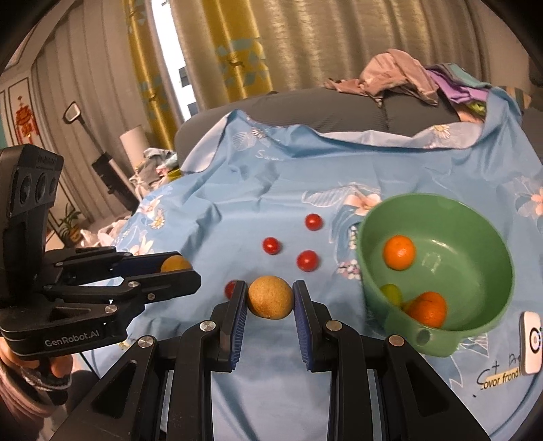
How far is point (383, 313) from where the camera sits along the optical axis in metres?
0.153

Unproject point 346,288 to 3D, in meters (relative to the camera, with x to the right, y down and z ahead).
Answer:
(0.085, 0.062, 0.216)

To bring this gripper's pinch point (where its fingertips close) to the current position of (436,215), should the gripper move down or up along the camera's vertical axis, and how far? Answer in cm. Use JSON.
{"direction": "up", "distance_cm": 6.1}

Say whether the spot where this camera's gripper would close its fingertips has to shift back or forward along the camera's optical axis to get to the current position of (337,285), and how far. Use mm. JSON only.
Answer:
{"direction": "forward", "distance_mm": 101}

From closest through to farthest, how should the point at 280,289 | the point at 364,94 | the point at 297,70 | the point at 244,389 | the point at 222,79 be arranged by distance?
the point at 280,289, the point at 244,389, the point at 364,94, the point at 297,70, the point at 222,79

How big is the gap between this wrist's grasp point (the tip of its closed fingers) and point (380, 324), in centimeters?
12.9

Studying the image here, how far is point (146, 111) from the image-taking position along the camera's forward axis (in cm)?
100.0

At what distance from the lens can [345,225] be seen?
294mm

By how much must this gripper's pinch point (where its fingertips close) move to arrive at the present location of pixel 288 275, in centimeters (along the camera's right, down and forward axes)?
(2.4, 2.3, 15.5)

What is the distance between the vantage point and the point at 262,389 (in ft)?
0.553

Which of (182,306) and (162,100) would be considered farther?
(162,100)

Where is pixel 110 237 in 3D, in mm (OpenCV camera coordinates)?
(-593, 19, 612)

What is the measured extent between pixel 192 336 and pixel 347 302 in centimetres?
17.7

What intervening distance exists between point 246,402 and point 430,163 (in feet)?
1.865

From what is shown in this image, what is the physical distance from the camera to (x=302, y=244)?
32.7 centimetres

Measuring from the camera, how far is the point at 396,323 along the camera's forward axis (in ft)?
0.423

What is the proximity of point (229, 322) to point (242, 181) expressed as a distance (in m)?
0.475

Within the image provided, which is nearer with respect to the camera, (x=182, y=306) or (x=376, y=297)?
(x=376, y=297)

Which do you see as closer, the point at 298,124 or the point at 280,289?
the point at 280,289

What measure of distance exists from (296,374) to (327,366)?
14.1 cm

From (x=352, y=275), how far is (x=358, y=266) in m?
0.014

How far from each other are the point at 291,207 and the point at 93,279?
0.329 meters

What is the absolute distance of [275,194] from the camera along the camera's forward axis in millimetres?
401

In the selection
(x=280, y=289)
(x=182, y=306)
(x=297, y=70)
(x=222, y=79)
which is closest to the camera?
(x=280, y=289)

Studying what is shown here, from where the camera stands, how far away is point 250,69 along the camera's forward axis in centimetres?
81.8

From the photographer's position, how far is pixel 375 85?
452 millimetres

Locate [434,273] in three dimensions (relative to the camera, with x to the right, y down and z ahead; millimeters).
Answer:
(220, 54, 214)
